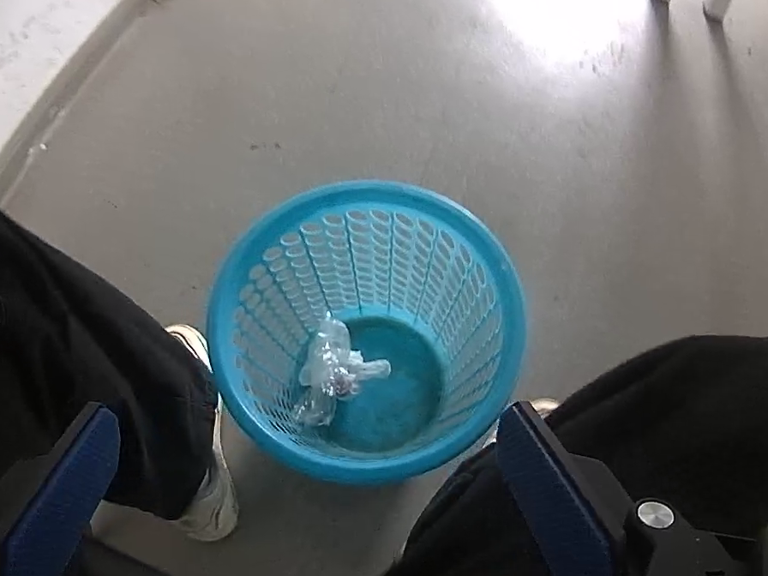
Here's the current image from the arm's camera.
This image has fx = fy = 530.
* **the blue perforated plastic basket measured width:** 276 mm
* **depth reading for the blue perforated plastic basket:** 608 mm
